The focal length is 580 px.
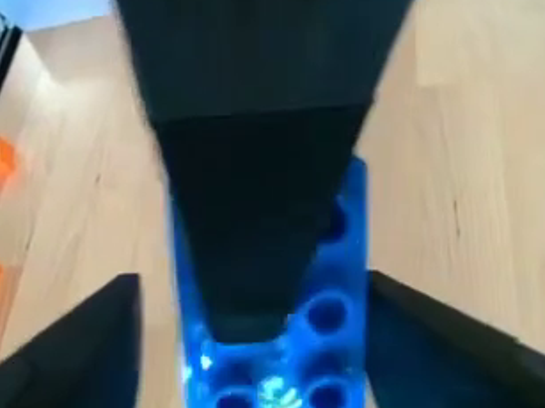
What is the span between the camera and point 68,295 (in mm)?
394

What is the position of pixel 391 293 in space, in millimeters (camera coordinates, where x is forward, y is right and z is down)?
(97, 19, 15)

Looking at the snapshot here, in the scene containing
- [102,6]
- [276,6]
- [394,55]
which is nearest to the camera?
[276,6]

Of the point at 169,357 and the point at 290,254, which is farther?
the point at 169,357

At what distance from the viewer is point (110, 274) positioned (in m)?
0.393

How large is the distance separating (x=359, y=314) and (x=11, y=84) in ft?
1.710

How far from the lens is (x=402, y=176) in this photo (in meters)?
0.364

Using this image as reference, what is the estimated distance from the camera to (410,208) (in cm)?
35.2

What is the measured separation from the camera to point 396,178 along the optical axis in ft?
1.194

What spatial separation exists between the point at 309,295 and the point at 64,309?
1.102 ft

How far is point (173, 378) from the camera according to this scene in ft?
1.128

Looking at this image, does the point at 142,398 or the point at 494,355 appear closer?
the point at 494,355

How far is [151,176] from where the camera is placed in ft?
1.385

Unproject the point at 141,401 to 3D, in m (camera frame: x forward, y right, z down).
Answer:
(0.343, -0.081, 0.121)

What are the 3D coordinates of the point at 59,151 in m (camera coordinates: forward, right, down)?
(0.464, -0.179, -0.044)

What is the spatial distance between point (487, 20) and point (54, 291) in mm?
352

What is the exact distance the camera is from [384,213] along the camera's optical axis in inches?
13.98

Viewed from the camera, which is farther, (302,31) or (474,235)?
(474,235)

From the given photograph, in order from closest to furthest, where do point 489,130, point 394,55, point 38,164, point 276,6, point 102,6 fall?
1. point 276,6
2. point 489,130
3. point 394,55
4. point 38,164
5. point 102,6

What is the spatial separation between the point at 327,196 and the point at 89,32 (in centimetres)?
51.3

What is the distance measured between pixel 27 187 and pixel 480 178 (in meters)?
0.340

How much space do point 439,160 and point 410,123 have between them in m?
0.033

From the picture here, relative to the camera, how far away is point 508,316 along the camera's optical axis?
12.20 inches
